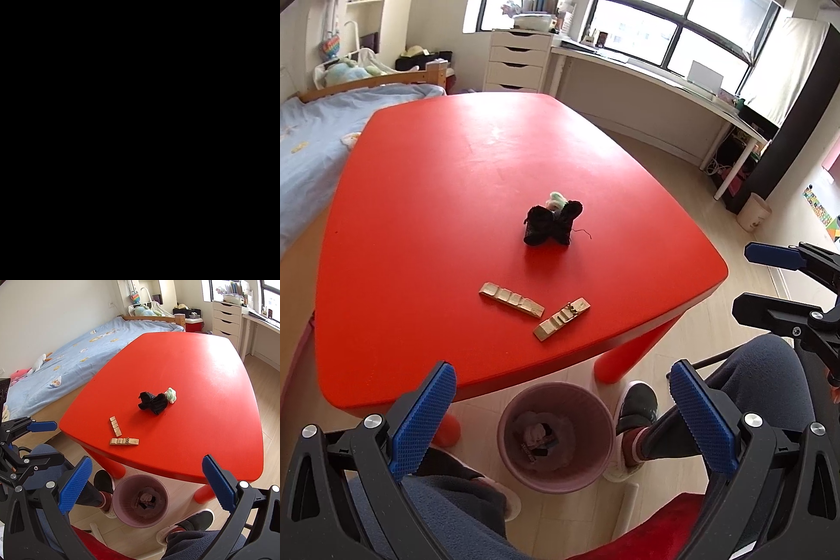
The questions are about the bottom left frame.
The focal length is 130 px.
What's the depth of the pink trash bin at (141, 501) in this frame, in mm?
556 millimeters
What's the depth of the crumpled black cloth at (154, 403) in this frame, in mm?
266 millimeters
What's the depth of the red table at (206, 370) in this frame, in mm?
346 millimeters
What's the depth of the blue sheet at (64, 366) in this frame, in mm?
837 millimeters
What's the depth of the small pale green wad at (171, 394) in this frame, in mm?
289 millimeters
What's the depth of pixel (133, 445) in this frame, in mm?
250 millimeters
